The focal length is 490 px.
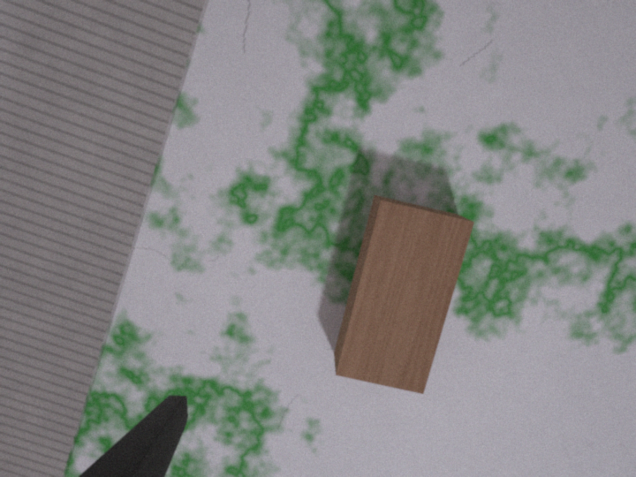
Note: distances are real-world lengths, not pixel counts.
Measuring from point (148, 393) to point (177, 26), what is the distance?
0.777 meters

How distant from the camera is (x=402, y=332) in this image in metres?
0.189

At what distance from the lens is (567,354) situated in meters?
0.213

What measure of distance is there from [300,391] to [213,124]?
0.396ft

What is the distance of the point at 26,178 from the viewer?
2.903 feet

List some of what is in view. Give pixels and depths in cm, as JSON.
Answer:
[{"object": "block", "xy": [400, 293], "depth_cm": 18.6}]

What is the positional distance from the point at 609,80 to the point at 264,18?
0.138 metres

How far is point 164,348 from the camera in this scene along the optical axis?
0.693ft

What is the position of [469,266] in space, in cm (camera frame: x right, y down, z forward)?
(6.4, 1.2, 20.5)

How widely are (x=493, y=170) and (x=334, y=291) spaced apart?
0.269 ft

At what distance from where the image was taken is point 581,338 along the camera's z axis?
21.1 centimetres

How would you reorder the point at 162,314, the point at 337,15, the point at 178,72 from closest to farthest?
the point at 337,15 < the point at 162,314 < the point at 178,72

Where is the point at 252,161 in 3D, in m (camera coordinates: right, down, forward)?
(-0.027, -0.031, 0.197)

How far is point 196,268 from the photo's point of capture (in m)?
0.205

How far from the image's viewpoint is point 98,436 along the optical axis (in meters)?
0.219

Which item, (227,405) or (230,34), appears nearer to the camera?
(230,34)

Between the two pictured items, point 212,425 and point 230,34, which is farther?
point 212,425

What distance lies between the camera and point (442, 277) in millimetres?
185
